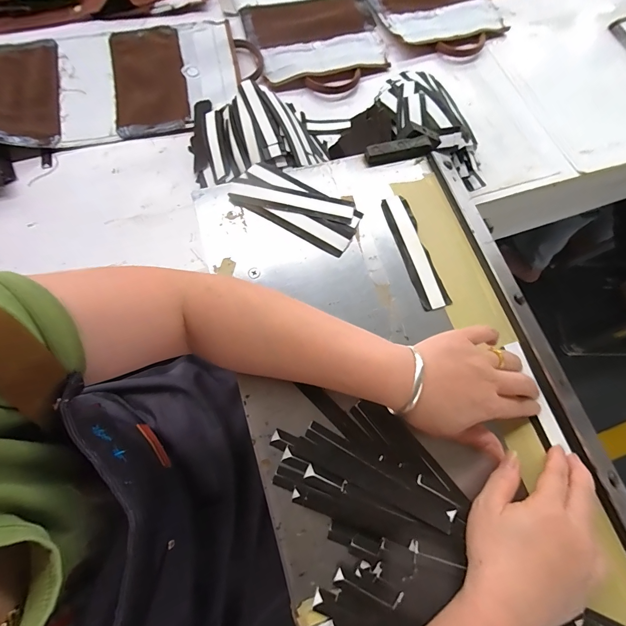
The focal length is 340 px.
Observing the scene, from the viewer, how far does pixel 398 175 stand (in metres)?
0.405

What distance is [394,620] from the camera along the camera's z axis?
0.262 metres

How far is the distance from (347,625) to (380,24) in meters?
0.891

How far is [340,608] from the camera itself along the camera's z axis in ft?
0.877

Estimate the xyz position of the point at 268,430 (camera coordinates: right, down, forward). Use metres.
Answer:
(-0.041, 0.107, 0.308)

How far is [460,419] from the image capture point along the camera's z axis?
0.274 meters

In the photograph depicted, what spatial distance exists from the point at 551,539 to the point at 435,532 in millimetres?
80

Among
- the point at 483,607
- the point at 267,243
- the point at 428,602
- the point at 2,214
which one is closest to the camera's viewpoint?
the point at 483,607

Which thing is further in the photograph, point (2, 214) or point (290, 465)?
point (2, 214)

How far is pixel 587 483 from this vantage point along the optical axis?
0.925ft

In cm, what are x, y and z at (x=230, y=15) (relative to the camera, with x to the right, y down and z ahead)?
(-15.7, -56.3, 63.8)

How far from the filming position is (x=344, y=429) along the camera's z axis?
0.314 meters

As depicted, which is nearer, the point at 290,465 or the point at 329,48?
the point at 290,465

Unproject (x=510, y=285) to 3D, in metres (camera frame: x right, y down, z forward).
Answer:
(0.213, -0.030, 0.365)

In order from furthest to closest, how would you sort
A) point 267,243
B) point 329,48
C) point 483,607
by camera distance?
point 329,48 > point 267,243 > point 483,607

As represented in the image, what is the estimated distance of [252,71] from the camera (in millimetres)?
589

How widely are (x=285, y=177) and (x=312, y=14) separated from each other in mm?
494

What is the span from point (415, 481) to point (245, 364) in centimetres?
18.0

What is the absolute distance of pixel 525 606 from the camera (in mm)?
222

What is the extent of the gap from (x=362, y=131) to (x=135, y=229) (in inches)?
14.89

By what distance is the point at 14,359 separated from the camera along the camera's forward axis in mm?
189

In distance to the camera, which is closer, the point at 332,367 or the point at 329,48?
the point at 332,367

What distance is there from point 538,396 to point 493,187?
366 millimetres
